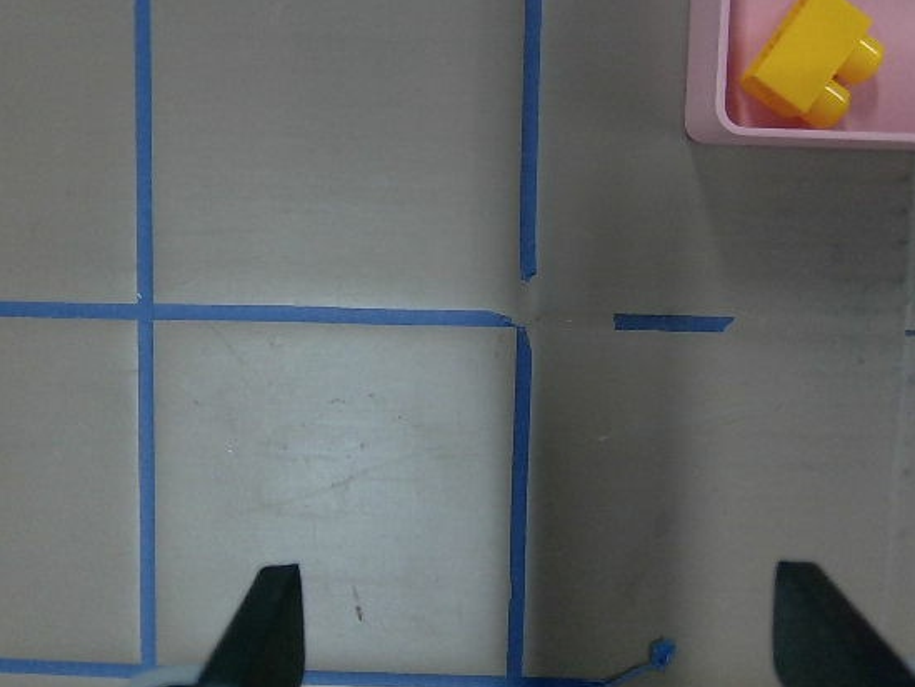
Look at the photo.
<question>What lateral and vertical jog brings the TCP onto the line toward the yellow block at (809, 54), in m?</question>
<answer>right: 0.172 meters, up: 0.163 meters</answer>
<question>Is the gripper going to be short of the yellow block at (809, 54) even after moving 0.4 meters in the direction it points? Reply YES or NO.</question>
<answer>NO</answer>
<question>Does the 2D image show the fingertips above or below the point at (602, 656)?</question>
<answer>above</answer>
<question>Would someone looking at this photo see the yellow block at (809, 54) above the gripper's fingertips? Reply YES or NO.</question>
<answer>YES</answer>
